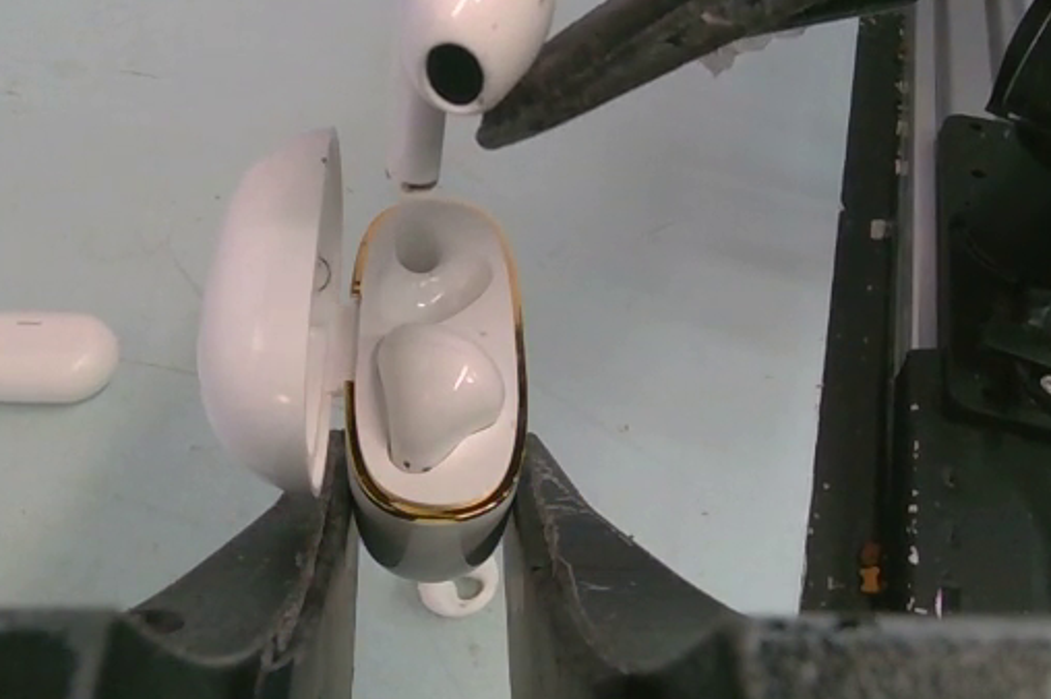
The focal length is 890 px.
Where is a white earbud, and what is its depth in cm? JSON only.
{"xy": [441, 387], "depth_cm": 10.7}
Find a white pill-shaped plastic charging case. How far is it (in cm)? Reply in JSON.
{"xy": [294, 342], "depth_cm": 10.0}
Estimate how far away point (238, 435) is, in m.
0.100
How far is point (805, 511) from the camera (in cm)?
32.0
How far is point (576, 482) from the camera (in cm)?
33.0
